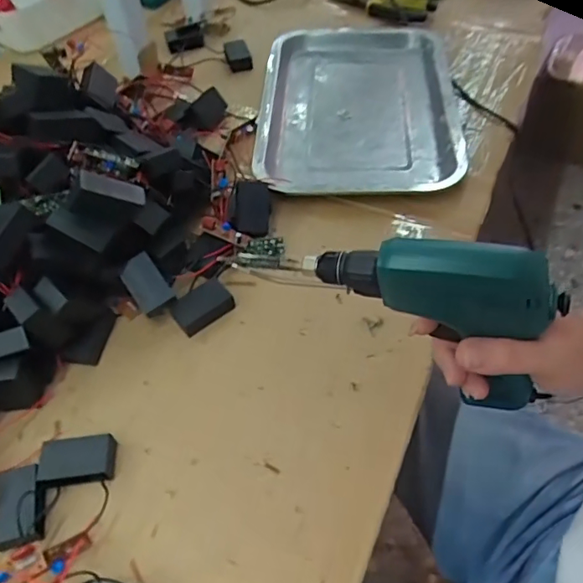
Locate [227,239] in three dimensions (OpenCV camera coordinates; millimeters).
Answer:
(-57, -46, 470)

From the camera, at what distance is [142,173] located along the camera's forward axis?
450 millimetres

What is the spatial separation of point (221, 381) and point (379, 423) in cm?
12.4

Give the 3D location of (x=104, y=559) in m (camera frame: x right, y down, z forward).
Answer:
(-0.120, 0.172, 0.340)

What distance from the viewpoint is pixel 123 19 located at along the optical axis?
0.575m

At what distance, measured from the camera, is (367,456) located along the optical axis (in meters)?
0.366

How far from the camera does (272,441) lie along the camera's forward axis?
14.94 inches

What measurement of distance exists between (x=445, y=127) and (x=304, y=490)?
1.324 ft

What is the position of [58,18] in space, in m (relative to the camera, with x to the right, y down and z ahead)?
(-0.333, -0.389, 0.755)

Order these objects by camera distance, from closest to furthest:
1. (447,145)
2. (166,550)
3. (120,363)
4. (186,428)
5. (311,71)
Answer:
(166,550), (186,428), (120,363), (447,145), (311,71)

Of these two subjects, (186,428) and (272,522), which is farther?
(186,428)

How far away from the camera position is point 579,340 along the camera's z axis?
11.81 inches

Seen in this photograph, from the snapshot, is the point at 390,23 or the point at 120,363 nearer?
the point at 120,363

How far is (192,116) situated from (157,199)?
16.4 centimetres

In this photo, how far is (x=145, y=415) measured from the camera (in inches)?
15.63

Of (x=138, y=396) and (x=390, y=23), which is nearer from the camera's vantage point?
(x=138, y=396)

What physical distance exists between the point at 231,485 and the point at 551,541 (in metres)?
0.268

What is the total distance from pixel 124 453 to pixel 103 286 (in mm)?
139

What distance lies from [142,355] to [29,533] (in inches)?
5.75

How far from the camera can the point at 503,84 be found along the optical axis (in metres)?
0.633

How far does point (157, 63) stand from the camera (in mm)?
646

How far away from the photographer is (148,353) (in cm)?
43.0

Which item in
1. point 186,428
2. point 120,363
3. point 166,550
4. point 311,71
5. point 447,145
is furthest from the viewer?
point 311,71
